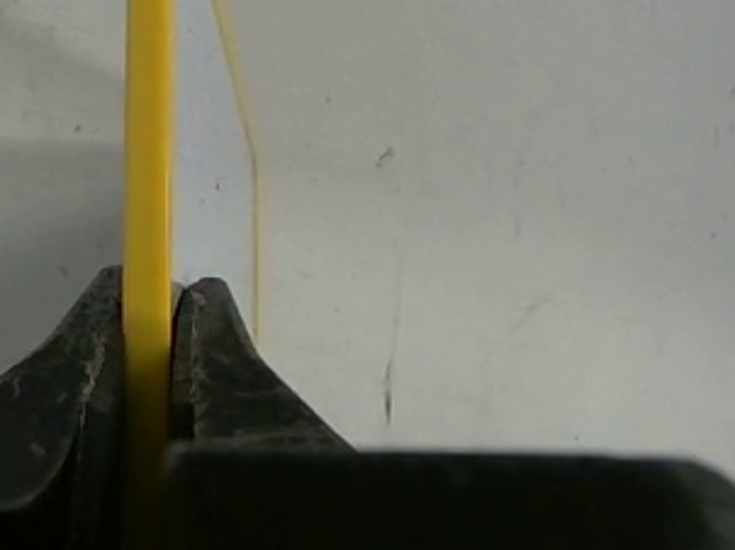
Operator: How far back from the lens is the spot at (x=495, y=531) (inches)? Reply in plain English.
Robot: From where the picture was taken, the spot at (x=495, y=531) is about 1.4 inches away.
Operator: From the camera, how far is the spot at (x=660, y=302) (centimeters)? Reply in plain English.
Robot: The estimated depth of the spot at (x=660, y=302) from the camera is 63.3 centimeters.
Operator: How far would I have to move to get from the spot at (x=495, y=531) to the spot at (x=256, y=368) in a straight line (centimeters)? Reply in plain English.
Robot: Measured point to point, the spot at (x=495, y=531) and the spot at (x=256, y=368) are 7.1 centimeters apart.
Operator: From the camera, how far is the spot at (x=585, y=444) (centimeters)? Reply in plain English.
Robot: The range from the camera to the spot at (x=585, y=444) is 57.1 centimeters.
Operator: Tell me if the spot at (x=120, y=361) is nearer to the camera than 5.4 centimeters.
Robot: no
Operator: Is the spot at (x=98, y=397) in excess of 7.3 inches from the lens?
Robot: no
